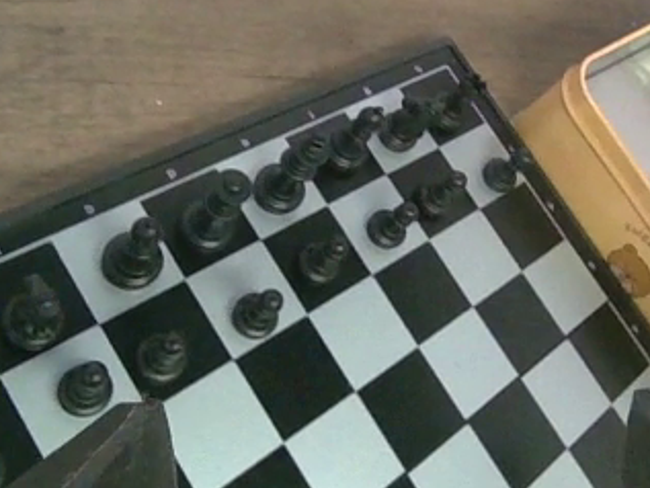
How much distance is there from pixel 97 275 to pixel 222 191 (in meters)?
0.05

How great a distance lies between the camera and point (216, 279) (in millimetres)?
283

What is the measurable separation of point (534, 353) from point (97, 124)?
0.629ft

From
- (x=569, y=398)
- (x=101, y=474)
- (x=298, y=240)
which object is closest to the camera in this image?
(x=101, y=474)

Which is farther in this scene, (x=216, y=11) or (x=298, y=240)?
(x=216, y=11)

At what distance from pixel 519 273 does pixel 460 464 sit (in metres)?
0.09

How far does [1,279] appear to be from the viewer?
25.8 cm

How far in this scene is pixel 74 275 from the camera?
0.873 feet

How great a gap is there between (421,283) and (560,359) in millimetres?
67

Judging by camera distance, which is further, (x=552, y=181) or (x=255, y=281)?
(x=552, y=181)

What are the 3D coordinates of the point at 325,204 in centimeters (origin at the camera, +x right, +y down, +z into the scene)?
(0.0, -1.6, 31.0)

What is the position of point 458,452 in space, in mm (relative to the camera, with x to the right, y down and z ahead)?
(48, 74, 294)

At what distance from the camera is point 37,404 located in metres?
0.25

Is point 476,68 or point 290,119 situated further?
point 476,68

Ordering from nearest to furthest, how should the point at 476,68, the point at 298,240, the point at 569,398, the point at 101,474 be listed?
the point at 101,474 → the point at 298,240 → the point at 569,398 → the point at 476,68

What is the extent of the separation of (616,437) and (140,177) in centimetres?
21.1

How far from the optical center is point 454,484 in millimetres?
289

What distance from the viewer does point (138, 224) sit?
0.25 m

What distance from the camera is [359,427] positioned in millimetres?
284

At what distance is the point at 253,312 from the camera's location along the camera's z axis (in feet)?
0.89

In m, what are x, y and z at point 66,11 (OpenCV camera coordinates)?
(-0.102, -0.092, 0.318)

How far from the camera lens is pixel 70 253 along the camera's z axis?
26.8cm

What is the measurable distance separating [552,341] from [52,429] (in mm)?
191
